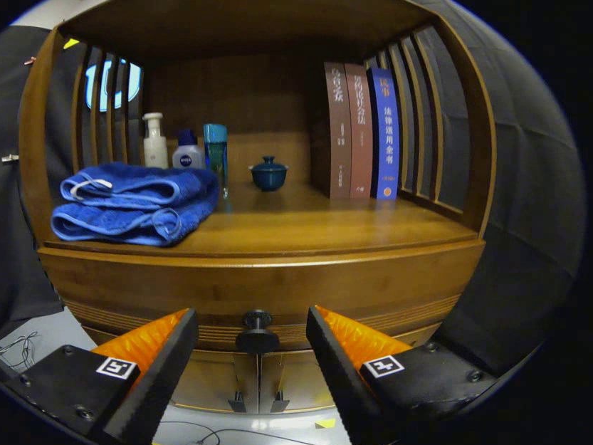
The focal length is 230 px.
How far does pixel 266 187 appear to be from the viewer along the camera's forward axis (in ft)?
1.348

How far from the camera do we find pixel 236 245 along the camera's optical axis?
20.0cm

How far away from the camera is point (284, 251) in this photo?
19.1 centimetres

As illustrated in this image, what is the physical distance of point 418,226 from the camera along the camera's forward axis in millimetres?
252

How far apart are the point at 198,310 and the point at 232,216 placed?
0.135m

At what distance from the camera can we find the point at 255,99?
17.93 inches

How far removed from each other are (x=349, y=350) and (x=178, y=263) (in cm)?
14.9

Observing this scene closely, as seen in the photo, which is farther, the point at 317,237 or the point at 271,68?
the point at 271,68

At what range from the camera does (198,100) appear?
0.433 metres

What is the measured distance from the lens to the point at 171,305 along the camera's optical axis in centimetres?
18.5

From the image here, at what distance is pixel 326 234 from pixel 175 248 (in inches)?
5.64

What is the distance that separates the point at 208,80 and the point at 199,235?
0.458 m

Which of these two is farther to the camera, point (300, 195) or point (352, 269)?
point (300, 195)

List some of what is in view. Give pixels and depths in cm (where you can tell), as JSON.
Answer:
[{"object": "folded blue towel", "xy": [133, 203], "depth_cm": 18.2}, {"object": "white pump bottle", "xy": [155, 142], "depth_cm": 33.7}, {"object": "countertop", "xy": [318, 228], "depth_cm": 24.4}, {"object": "teal glass", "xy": [216, 153]}, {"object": "dark round knob", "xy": [257, 330], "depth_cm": 17.8}, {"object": "blue lidded cup", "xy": [268, 174], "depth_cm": 39.4}]

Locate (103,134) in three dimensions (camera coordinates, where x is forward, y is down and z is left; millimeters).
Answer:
(273, -182, 326)

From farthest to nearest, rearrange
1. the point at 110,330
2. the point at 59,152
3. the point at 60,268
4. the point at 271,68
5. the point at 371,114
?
the point at 59,152 → the point at 271,68 → the point at 371,114 → the point at 110,330 → the point at 60,268

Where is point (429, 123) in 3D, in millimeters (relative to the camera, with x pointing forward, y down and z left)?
(309, -183, -233)

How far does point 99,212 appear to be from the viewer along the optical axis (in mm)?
171
